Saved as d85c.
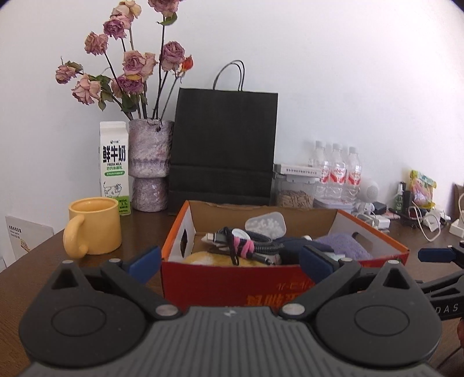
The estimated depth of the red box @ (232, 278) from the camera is 200 millimeters.
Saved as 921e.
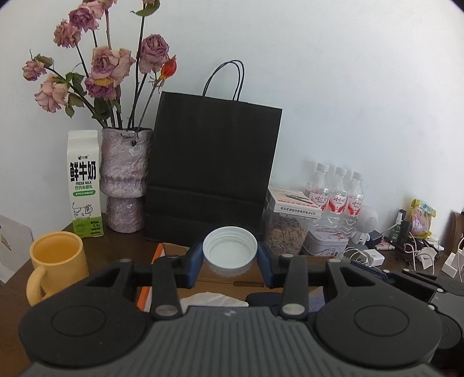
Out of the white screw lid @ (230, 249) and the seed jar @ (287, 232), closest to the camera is the white screw lid.
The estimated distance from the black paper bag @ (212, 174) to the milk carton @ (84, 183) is 274 millimeters.
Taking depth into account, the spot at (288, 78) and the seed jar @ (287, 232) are 389 millimeters apart.
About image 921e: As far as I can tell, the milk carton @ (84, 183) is 375 millimeters from the camera.
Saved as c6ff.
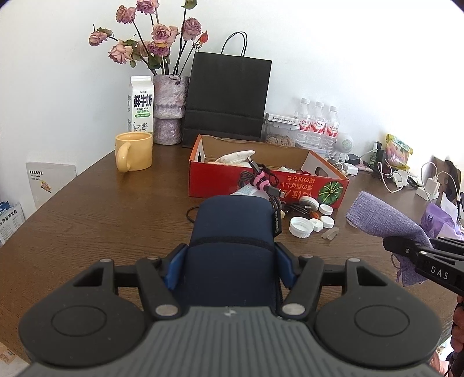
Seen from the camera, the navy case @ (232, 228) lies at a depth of 131 millimeters.
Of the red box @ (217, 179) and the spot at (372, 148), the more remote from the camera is the spot at (372, 148).
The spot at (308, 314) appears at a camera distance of 58 millimeters.
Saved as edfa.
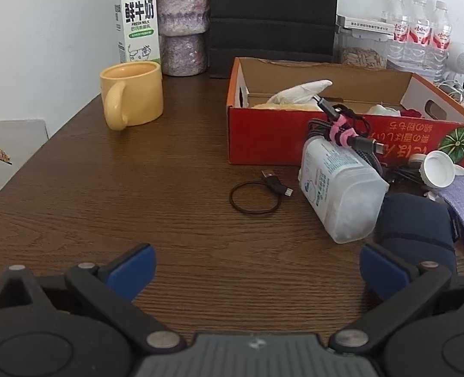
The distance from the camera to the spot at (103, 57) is 755 millimeters.
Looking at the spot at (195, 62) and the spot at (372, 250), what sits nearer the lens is the spot at (372, 250).
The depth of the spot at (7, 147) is 947 millimeters.
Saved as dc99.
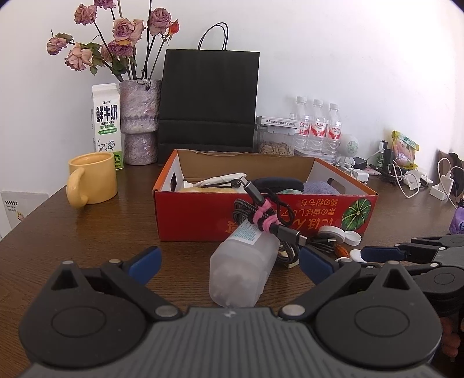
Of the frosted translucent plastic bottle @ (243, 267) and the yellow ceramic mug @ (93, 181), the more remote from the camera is the yellow ceramic mug.
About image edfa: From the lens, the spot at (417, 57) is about 626 millimeters away.
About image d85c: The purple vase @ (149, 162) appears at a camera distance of 510 millimeters.
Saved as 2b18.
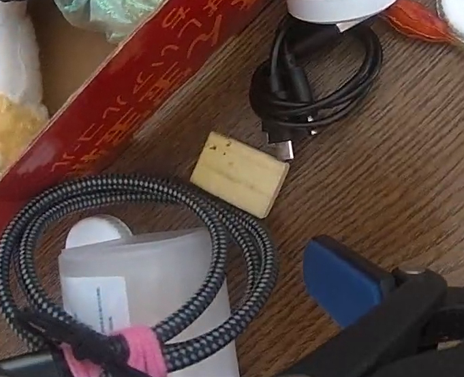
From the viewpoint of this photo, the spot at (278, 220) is 194 millimeters away.
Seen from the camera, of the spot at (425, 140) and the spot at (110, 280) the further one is the spot at (425, 140).
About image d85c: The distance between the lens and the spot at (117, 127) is 469 millimeters.
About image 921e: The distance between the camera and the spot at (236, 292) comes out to 354 millimeters.
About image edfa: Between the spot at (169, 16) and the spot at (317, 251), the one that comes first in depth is the spot at (317, 251).
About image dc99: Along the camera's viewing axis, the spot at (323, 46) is 572 millimeters out.
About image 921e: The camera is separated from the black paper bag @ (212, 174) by 443 millimeters.
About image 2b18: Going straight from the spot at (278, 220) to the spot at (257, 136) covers 33 millimeters.
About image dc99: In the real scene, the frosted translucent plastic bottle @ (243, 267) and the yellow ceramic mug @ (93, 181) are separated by 315 millimeters, point to point.
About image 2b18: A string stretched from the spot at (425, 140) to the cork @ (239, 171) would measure 71 millimeters.
